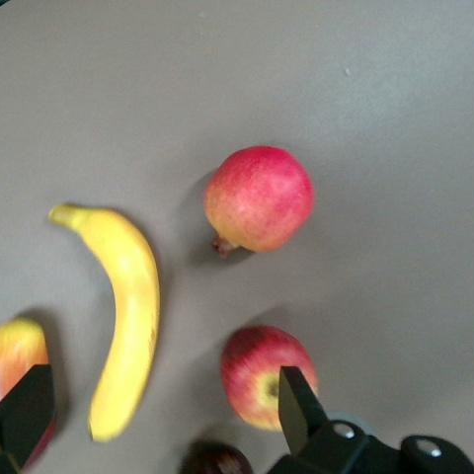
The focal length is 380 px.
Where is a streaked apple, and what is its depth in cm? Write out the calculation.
Pixel: (261, 373)
Edge pixels: (231, 408), (296, 339)
Size in pixels = √((296 - 231)² + (408 - 339)²) = 95 px
True size ≈ 6.7 cm
Depth = focal length · true size / size in pixels = 380 · 6.7 / 95 = 26.8 cm
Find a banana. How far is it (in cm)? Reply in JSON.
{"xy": [126, 307], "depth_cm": 28.4}
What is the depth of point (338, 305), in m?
0.327
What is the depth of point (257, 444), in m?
0.332
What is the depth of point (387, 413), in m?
0.333
